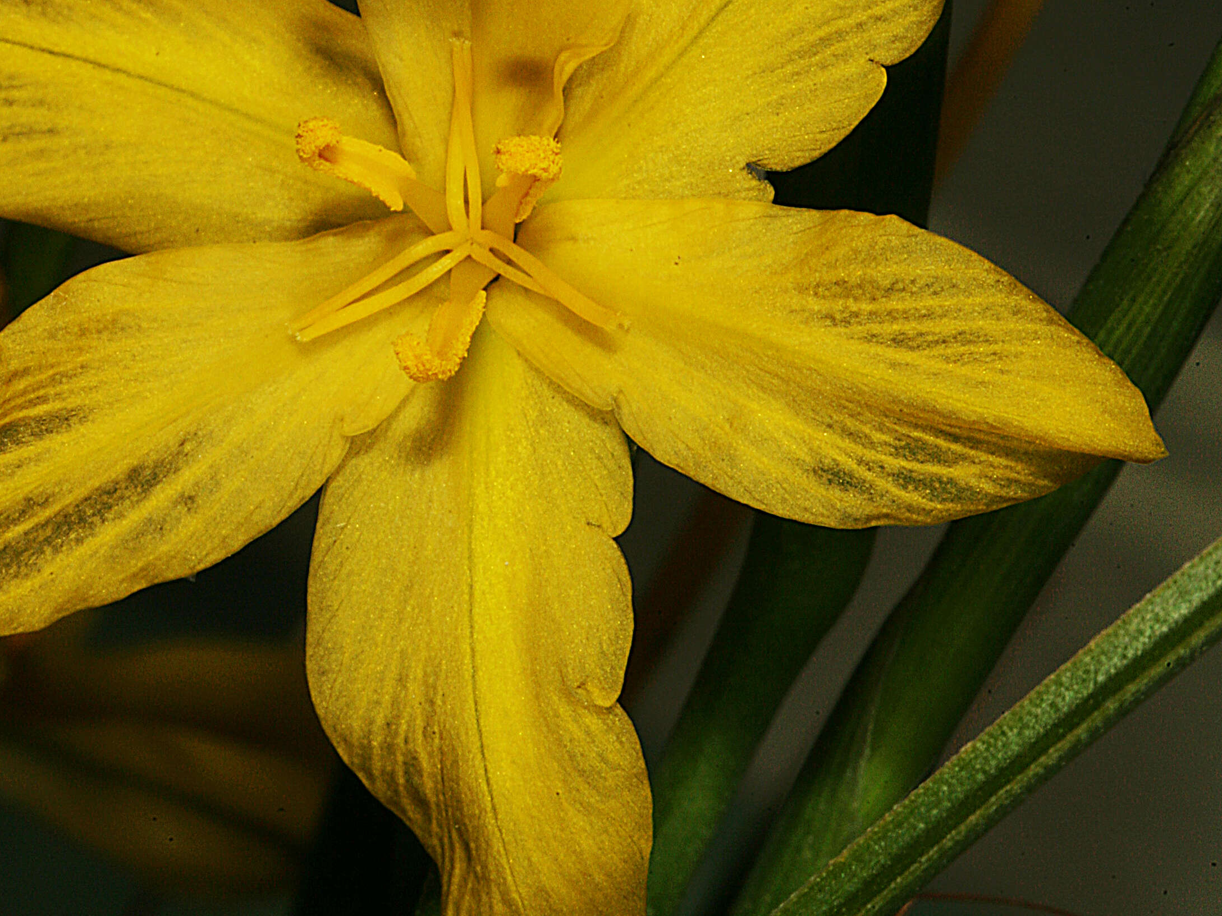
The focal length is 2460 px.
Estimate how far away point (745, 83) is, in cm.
6.6
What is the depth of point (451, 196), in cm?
6.9
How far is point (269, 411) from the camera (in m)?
0.070
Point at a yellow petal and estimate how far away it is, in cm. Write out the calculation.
Location: (820, 361)
Opposite edges: (502, 281), (1157, 447)
Span in the image = sqrt((1157 - 502)^2 + (447 - 281)^2) = 676 px
Real span: about 1.8 cm
Depth = focal length * real span / span in the image = 2460 * 1.8 / 676 = 6.6 cm
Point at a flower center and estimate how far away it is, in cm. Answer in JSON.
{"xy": [451, 230], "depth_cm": 7.0}
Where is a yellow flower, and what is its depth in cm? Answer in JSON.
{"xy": [463, 267], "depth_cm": 7.0}
